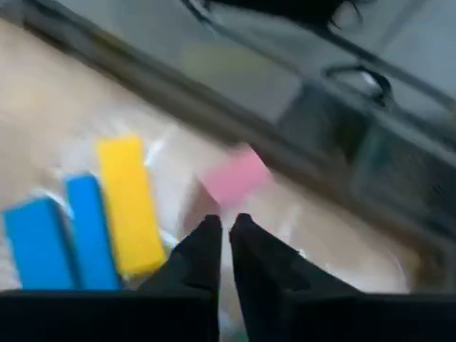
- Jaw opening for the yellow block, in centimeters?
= 2.5
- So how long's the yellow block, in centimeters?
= 7.5
